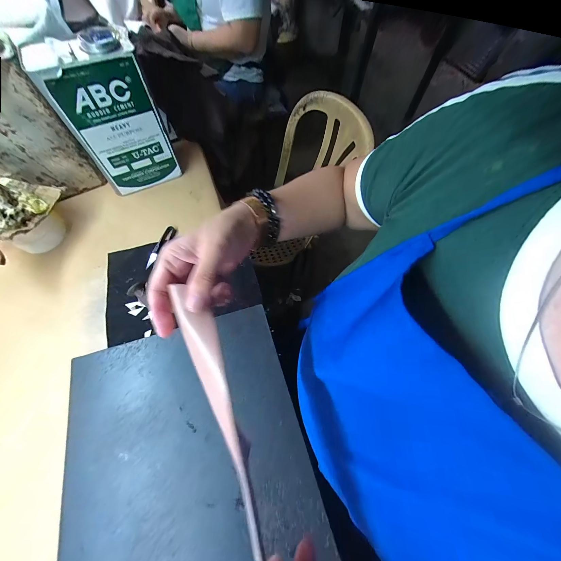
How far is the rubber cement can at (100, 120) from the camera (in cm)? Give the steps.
Endpoints: (76, 33), (138, 191)
Physical size ≈ 33.7 cm
Apparent size = √((138 − 76)² + (191 − 33)²) = 170 px
Focal length ≈ 240 px
Distance = focal length × physical size ÷ apparent size = 240 × 33.7 ÷ 170 = 47.6 cm
